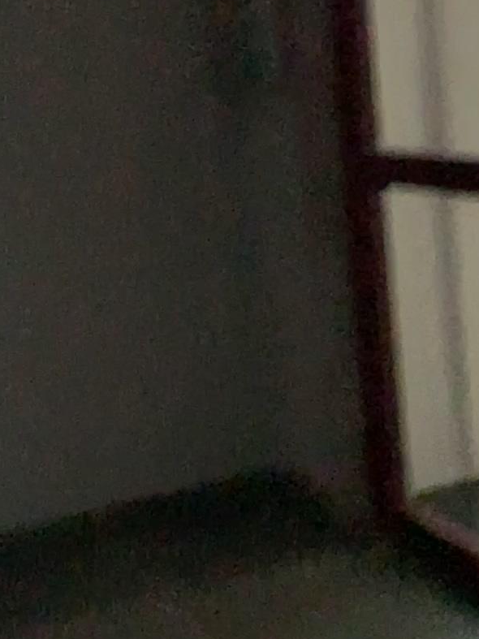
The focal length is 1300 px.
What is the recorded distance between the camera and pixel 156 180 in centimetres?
391

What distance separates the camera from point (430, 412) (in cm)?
398

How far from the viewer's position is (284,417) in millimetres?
4041

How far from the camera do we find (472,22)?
12.4 ft

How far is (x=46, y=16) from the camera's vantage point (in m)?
3.69

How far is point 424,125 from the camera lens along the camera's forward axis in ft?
12.6

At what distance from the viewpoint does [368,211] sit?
3.56 meters

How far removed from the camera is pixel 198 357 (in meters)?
4.06

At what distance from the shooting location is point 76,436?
12.9 feet
